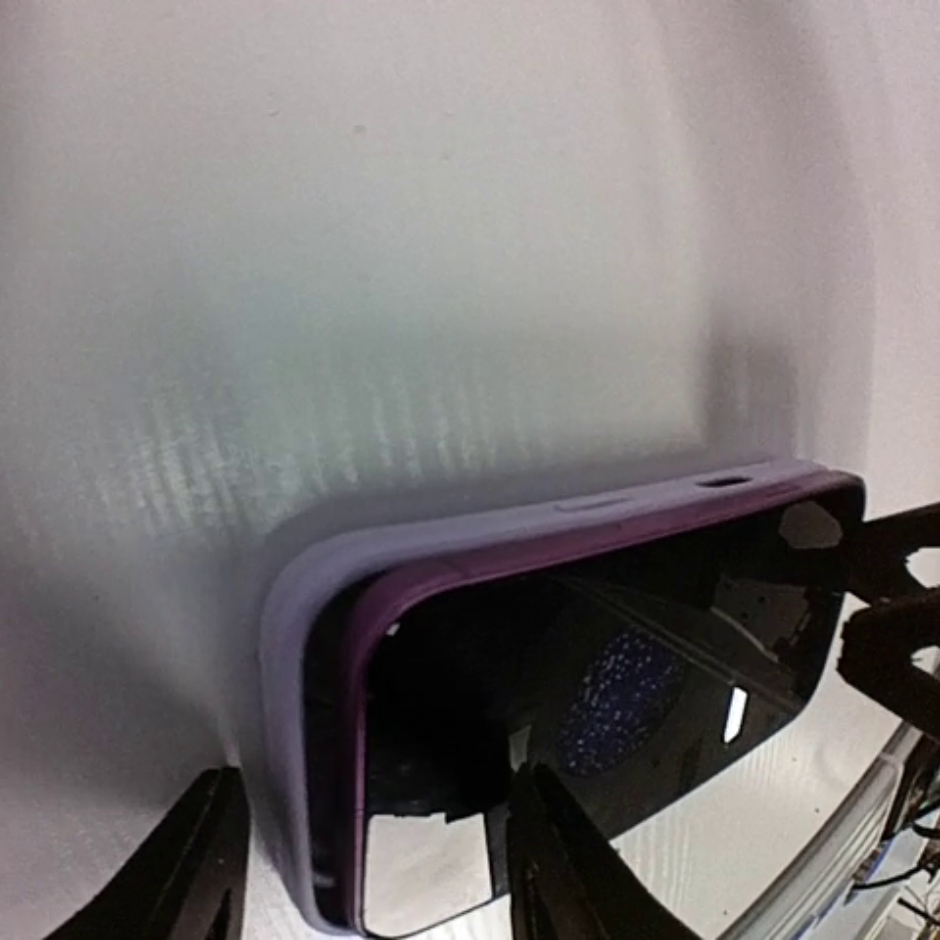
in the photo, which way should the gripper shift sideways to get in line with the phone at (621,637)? right
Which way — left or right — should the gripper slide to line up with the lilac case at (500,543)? right
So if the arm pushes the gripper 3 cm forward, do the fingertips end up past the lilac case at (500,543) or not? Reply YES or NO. YES
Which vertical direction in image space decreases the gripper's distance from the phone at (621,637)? up
